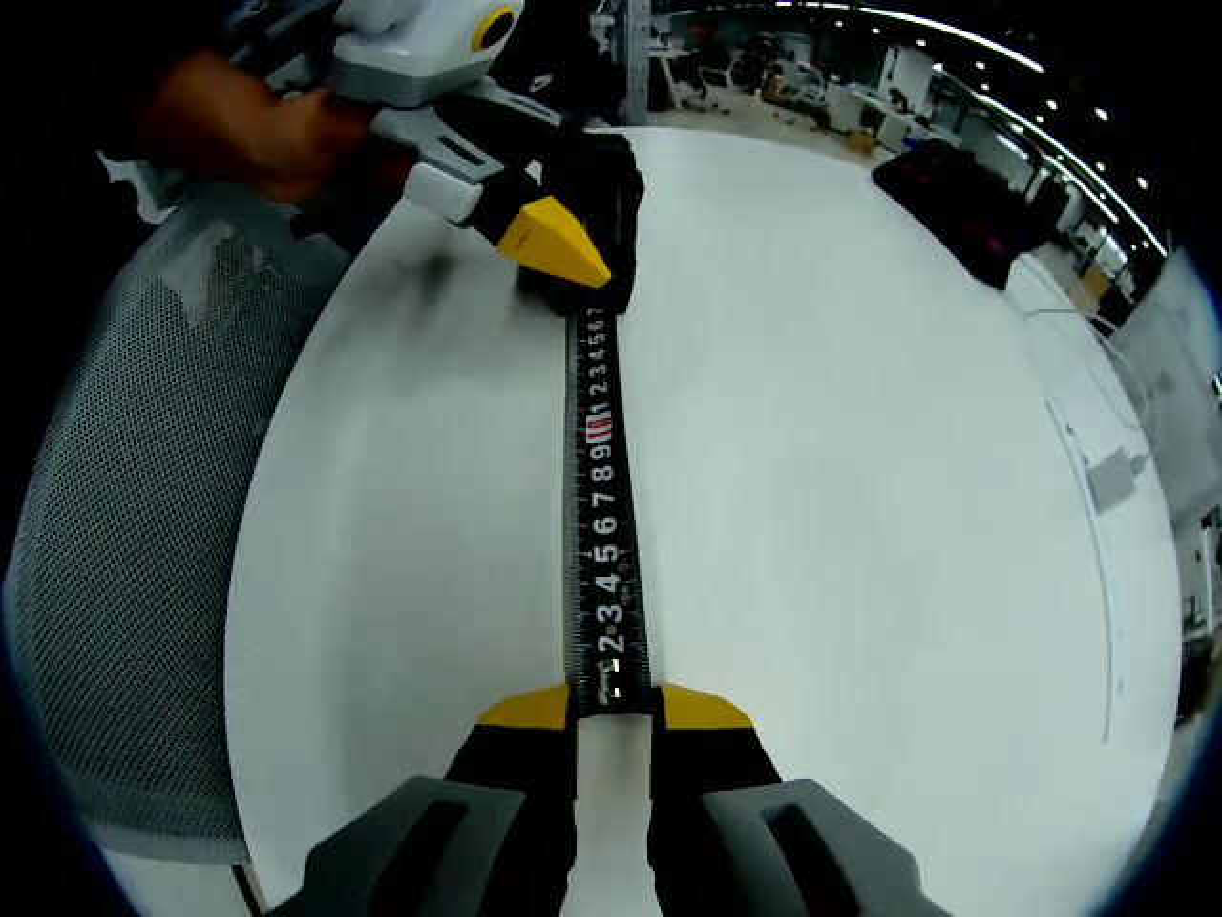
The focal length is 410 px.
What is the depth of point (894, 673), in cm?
12.1
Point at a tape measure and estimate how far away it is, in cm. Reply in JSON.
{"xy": [608, 644], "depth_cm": 10.9}
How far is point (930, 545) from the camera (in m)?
0.142
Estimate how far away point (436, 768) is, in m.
0.109
